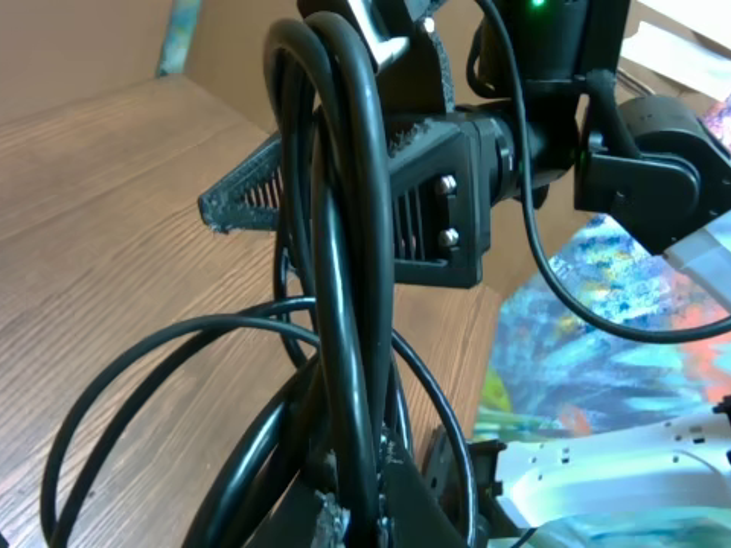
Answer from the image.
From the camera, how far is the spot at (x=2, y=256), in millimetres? 567 millimetres
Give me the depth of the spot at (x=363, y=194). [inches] 2.9 inches
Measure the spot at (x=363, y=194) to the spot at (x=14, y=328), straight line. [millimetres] 584 millimetres
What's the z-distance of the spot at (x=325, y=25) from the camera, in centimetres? 7.9 centimetres
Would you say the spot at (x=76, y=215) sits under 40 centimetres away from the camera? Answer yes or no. No
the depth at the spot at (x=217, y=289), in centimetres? 68.1 centimetres
